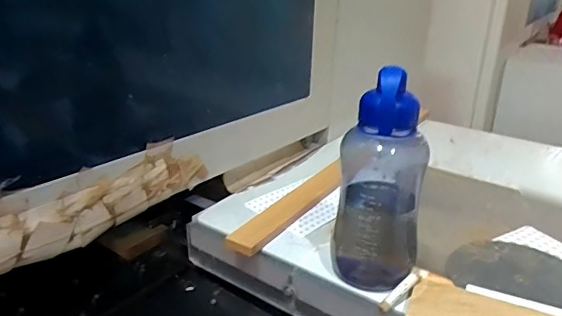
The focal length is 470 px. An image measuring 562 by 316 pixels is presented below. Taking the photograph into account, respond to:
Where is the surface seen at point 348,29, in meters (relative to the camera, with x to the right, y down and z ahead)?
(0.129, -0.247, 0.897)

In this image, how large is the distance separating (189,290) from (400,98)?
456 millimetres

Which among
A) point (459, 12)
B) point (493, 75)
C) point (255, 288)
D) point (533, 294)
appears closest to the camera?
point (533, 294)

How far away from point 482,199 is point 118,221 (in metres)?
0.602

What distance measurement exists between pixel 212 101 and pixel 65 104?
14.71 inches

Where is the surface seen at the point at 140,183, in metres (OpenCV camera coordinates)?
(-0.187, 0.034, 0.623)

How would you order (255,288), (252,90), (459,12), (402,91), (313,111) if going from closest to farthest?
(402,91), (255,288), (313,111), (252,90), (459,12)

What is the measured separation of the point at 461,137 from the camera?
102.7 cm

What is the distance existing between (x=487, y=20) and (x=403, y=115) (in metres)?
1.359

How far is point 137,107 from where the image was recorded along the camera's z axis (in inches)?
46.01

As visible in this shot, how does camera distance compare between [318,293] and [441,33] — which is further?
[441,33]

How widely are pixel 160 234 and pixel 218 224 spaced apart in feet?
0.478

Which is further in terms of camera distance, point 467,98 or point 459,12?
point 467,98

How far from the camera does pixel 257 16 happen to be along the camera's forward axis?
93.4 centimetres

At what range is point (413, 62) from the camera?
1.151 metres

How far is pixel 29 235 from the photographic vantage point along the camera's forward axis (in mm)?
513

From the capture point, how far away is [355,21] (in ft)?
2.964

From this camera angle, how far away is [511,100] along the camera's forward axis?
84.62 inches

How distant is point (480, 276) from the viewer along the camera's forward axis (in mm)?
605

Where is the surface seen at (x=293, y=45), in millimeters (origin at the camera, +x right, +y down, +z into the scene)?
(28, -249, 1037)

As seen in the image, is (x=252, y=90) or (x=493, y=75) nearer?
(x=252, y=90)

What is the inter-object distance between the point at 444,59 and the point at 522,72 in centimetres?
69.7

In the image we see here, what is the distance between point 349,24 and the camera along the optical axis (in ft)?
2.936
